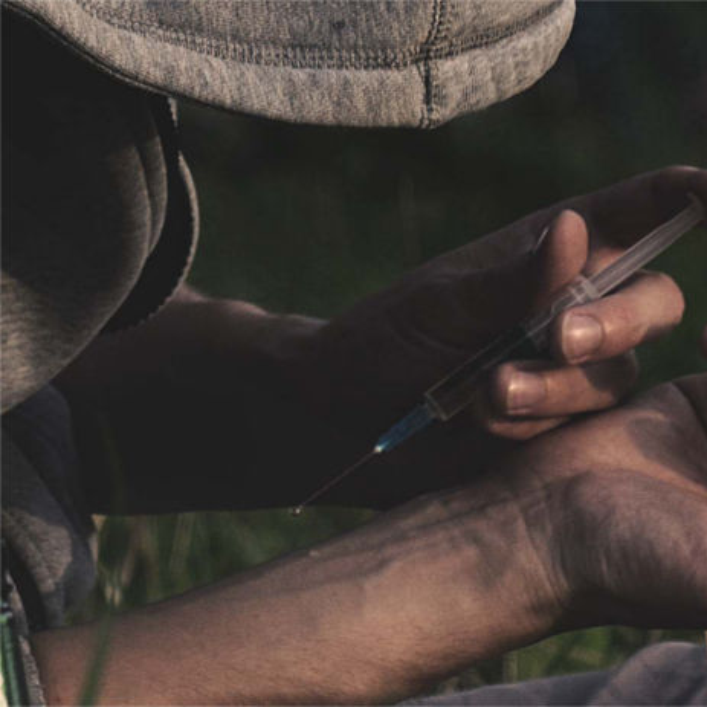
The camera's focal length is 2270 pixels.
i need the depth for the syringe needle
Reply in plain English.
About 64.1 cm from the camera.

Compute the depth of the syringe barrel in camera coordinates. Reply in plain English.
Its depth is about 65.6 cm.

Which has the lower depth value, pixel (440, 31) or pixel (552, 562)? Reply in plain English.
The closer one is pixel (440, 31).

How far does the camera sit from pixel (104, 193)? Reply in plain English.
I'd estimate 58.9 cm.

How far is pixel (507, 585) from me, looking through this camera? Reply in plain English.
Close to 61.3 cm.

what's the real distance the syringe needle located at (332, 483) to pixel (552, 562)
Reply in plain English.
Around 7.2 cm.

